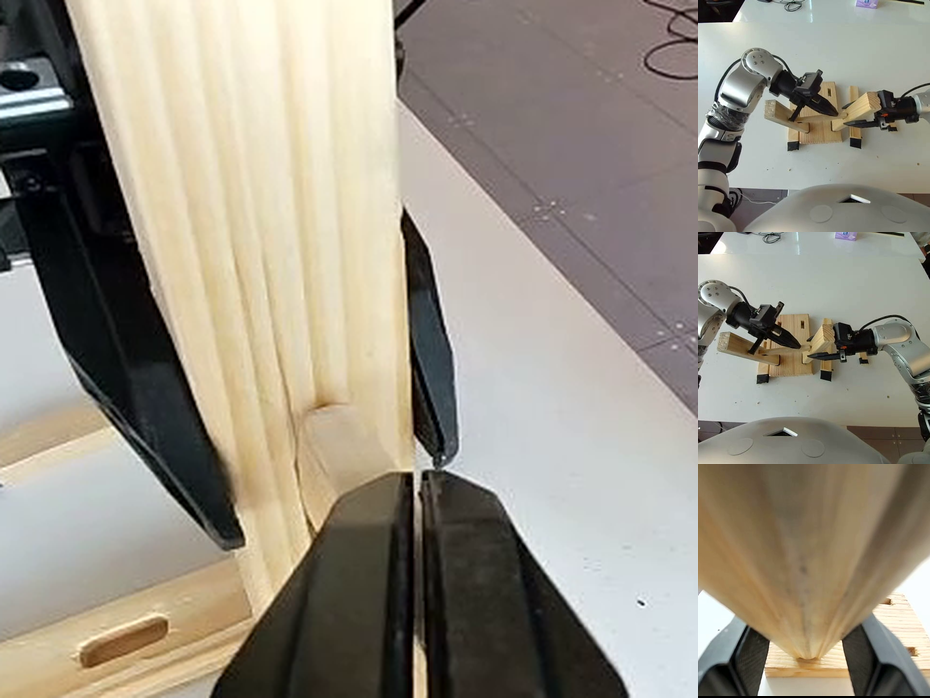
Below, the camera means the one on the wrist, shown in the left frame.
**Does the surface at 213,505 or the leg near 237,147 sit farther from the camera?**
surface at 213,505

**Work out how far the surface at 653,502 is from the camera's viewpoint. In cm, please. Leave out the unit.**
25.3

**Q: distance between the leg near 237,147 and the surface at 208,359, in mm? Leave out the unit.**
35

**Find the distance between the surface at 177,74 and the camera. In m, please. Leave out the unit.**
0.095

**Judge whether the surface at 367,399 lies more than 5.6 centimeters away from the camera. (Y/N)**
Y.

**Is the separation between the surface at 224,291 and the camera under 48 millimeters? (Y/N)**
N.

